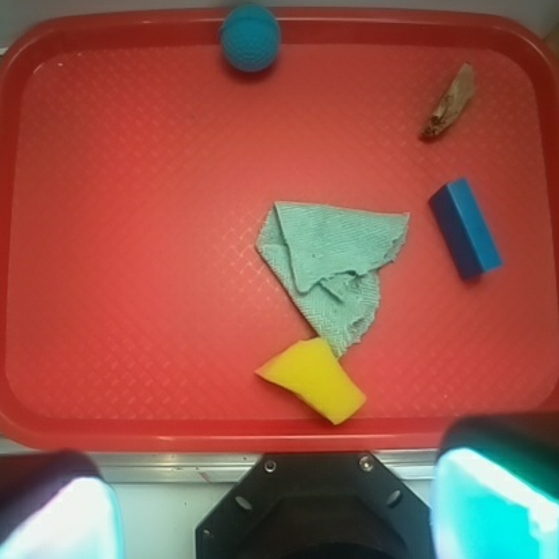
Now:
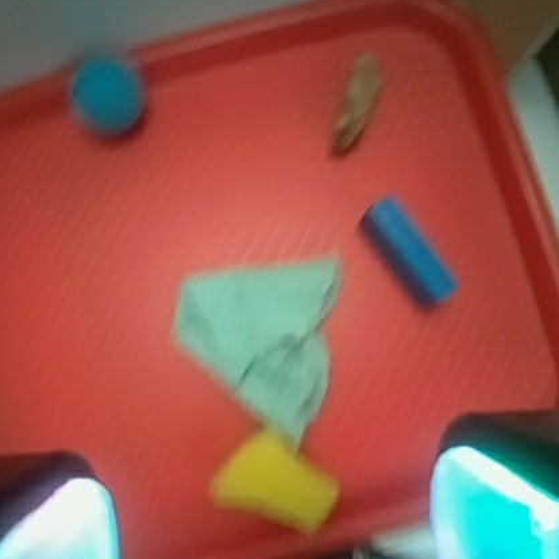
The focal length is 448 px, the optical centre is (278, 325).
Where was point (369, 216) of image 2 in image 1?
[441, 193]
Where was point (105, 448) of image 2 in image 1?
[173, 323]
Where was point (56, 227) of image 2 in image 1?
[179, 131]
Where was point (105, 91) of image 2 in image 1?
[255, 33]
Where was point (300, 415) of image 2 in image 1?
[347, 334]
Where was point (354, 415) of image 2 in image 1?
[388, 350]
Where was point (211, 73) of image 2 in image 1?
[339, 46]
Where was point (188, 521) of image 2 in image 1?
[227, 402]
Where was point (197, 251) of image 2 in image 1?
[293, 183]
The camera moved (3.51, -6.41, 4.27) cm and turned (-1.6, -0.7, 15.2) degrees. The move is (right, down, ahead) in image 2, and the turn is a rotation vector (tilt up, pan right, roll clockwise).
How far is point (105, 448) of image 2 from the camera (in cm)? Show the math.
In image 1: (173, 323)
Lens distortion: small
With the camera's turn undone = (173, 323) rotated by (1.6, 0.7, -15.2) degrees = (180, 337)
Parallax in y = 337 − 448 = -111 px
Pixels from centre = 337 − 325 = 12 px
Depth = (focal length × move down − pixels from centre × move ahead) / parallax = (448 × (-6.41) − 12 × 4.27) / (-111) = (-2871.68 − 51.24) / (-111) = -2922.92 / (-111) = 26.3 cm
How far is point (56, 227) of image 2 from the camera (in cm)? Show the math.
In image 1: (179, 131)
Lens distortion: small
With the camera's turn undone = (179, 131) rotated by (1.6, 0.7, -15.2) degrees = (134, 149)
Parallax in x = 134 − 56 = 78 px
Pixels from centre = 134 − 278 = -144 px
Depth = (focal length × move right − pixels from centre × move ahead) / parallax = (448 × 3.51 − (-144) × 4.27) / 78 = (1572.48 − (-614.88)) / 78 = 2187.36 / 78 = 28.0 cm
